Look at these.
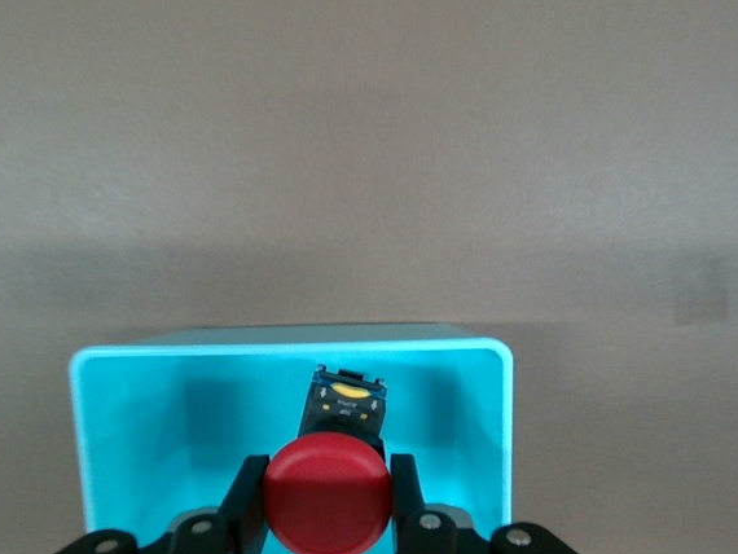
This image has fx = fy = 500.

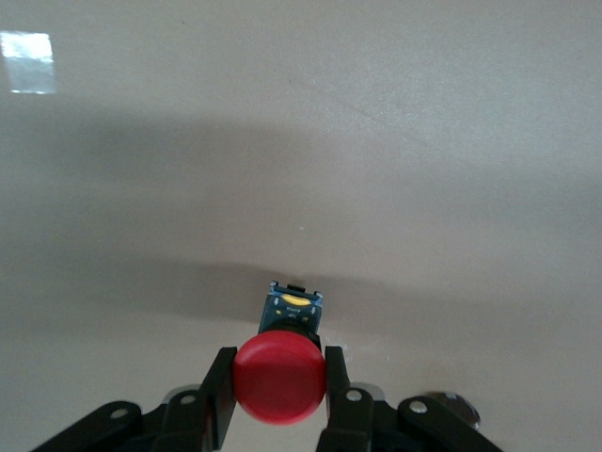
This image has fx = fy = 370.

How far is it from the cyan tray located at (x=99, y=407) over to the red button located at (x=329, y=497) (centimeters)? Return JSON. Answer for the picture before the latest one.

{"answer_cm": 8.6}

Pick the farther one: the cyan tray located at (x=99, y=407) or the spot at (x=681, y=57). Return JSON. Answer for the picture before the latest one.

{"answer": "spot at (x=681, y=57)"}

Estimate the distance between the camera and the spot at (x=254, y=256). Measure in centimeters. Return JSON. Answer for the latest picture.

{"answer_cm": 22.7}

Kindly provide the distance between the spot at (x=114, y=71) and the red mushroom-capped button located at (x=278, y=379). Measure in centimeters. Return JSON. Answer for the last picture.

{"answer_cm": 17.9}

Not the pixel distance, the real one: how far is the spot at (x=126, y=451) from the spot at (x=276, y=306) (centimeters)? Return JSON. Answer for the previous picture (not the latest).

{"answer_cm": 8.4}

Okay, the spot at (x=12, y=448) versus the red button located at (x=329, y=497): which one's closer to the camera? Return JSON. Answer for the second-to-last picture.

{"answer": "red button located at (x=329, y=497)"}

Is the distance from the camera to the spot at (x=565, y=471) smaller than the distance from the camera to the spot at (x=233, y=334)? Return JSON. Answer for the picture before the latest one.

{"answer": false}

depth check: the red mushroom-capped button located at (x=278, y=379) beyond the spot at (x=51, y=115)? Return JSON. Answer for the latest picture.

{"answer": false}

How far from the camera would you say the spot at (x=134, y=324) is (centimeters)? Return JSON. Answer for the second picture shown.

{"answer_cm": 23.7}

